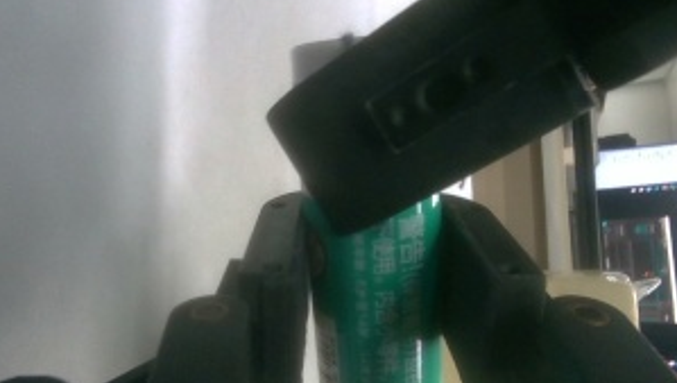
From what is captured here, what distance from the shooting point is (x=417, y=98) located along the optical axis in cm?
6.7

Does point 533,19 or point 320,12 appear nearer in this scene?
point 533,19

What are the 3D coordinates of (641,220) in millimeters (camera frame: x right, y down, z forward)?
(985, 96, 1610)

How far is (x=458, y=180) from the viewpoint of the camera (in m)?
0.069

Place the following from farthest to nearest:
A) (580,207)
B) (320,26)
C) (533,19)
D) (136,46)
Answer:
(580,207)
(320,26)
(136,46)
(533,19)

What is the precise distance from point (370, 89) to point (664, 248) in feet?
5.992

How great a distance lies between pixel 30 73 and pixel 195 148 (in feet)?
0.147

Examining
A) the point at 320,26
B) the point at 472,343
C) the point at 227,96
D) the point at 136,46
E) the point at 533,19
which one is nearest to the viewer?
the point at 533,19

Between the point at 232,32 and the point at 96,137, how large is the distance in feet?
0.196

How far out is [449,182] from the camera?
70 mm

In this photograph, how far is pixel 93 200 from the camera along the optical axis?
9.8cm

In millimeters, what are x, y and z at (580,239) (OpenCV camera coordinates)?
(583, 115, 1194)

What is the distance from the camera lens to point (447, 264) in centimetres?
8.7

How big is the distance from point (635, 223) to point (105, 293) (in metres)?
1.825

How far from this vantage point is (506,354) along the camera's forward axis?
73 millimetres

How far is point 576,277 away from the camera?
0.242 meters

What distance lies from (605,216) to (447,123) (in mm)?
1814

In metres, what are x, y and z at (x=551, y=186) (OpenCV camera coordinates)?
(0.652, -0.014, 1.523)

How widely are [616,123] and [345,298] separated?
481.2cm

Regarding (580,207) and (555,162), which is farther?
(555,162)

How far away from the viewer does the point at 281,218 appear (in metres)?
0.089

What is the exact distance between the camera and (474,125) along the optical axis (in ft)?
0.216

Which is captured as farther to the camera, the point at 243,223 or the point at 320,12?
the point at 320,12
